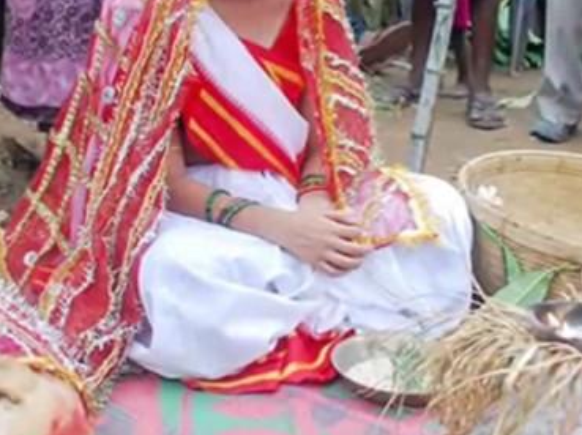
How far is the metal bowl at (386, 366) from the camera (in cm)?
270.9
